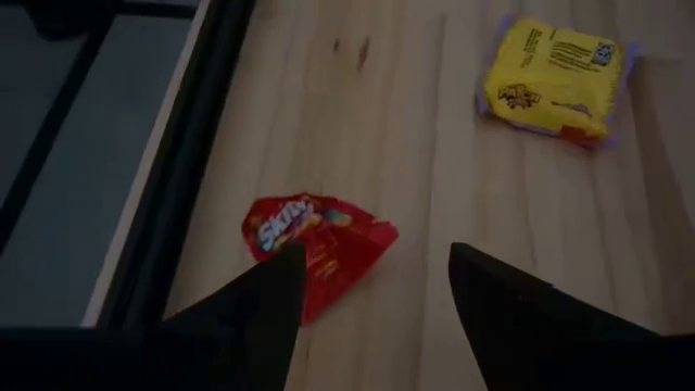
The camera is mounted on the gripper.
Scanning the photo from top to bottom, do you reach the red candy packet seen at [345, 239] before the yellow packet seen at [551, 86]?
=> No
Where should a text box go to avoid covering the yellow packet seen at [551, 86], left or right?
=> Left
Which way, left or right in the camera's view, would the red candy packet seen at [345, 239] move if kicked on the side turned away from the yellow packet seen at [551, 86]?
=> Right
